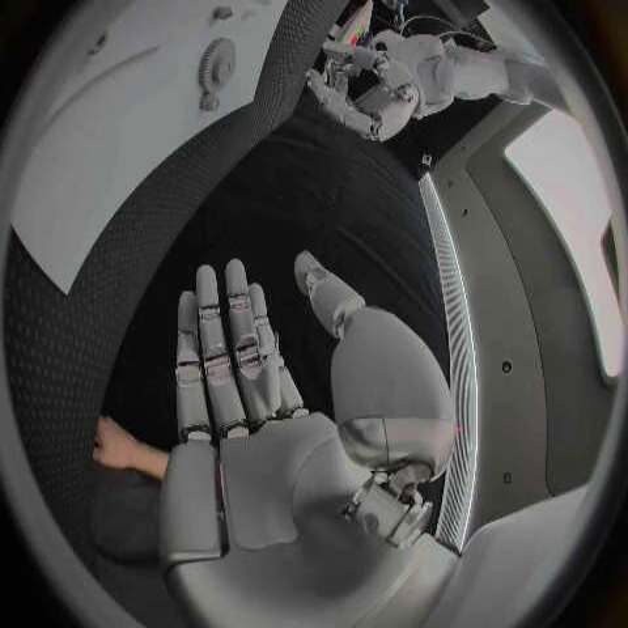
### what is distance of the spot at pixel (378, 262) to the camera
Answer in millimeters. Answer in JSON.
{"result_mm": 1134}

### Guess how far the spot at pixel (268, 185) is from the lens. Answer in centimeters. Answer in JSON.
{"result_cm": 85.5}

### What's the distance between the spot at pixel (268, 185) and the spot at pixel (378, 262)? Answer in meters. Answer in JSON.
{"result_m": 0.794}

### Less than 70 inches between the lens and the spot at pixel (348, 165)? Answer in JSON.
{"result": true}

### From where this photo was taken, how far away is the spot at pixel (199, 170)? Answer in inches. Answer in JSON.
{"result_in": 8.9}

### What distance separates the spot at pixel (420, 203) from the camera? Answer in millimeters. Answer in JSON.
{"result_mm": 1863}

